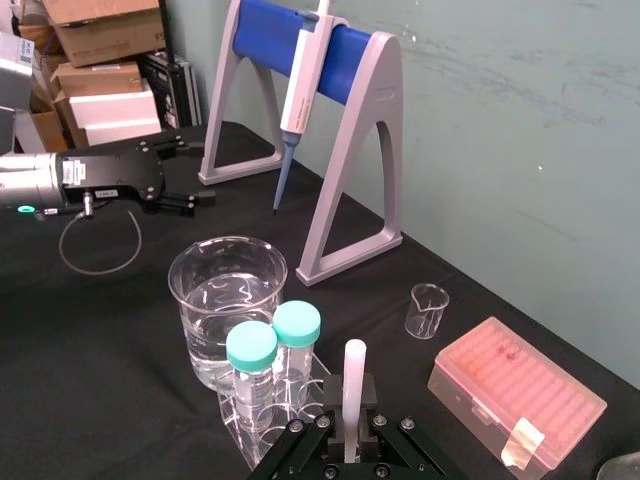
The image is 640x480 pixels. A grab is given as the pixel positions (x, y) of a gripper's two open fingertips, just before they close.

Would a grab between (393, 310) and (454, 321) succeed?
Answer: Yes

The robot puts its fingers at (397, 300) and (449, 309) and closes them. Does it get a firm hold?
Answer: Yes

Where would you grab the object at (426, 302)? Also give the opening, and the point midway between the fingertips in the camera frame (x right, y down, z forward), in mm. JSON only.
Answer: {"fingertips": [[397, 306], [450, 325]], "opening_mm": 59, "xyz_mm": [108, 76, 430]}

